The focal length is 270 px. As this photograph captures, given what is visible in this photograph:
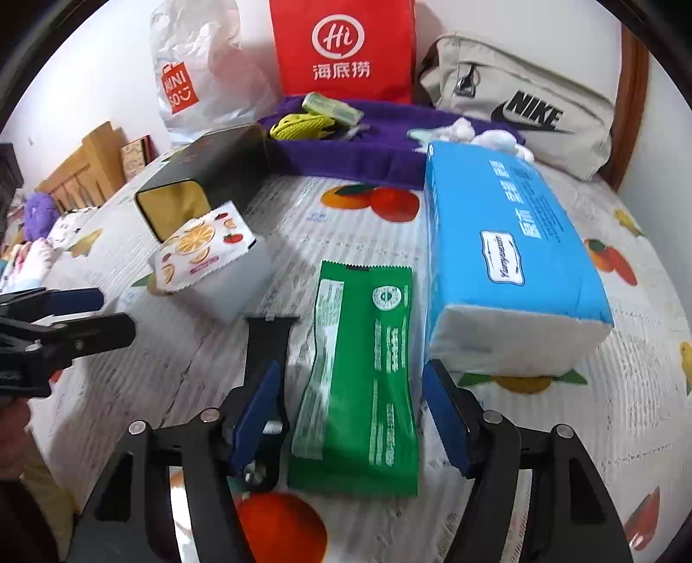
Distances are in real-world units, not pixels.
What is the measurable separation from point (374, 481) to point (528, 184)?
178mm

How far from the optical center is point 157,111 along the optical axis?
48.3 centimetres

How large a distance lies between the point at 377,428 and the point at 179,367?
11.4cm

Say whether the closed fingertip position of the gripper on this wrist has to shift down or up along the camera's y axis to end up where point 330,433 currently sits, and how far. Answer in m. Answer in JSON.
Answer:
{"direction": "down", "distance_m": 0.023}

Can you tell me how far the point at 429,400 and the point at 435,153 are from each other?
153mm

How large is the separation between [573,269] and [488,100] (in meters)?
0.347

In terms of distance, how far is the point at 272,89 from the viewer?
373 mm

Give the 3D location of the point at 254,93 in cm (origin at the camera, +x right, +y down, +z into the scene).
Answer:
(-17.3, -35.5, 35.0)

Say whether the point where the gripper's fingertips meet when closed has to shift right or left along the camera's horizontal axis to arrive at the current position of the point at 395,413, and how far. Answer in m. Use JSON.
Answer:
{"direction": "right", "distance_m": 0.018}

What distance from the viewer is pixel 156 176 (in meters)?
0.162

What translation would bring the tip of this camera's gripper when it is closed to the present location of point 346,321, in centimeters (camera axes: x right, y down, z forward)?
(-0.4, -2.2, 1.1)

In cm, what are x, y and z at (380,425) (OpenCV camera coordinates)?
(1.2, 5.6, 10.4)

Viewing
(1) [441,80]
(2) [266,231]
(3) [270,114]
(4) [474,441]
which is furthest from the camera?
(3) [270,114]

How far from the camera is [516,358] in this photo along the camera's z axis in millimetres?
103

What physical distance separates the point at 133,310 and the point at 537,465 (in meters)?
0.249

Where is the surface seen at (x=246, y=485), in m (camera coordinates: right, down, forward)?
(-0.047, 0.084, 0.089)

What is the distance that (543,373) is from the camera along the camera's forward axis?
0.112 m

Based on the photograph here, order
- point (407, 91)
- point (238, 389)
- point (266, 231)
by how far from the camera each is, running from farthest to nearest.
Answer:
point (407, 91) → point (266, 231) → point (238, 389)

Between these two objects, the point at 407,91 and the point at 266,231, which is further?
the point at 407,91

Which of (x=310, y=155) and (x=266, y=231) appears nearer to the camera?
(x=266, y=231)

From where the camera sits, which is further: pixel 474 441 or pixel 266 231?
pixel 266 231

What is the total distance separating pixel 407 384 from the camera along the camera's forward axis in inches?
4.63

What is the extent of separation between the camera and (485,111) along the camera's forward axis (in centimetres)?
29.0

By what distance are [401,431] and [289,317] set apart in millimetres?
86

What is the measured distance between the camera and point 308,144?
0.735 feet

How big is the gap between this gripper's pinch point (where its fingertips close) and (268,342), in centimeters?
4.8

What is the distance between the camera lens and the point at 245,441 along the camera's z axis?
0.224ft
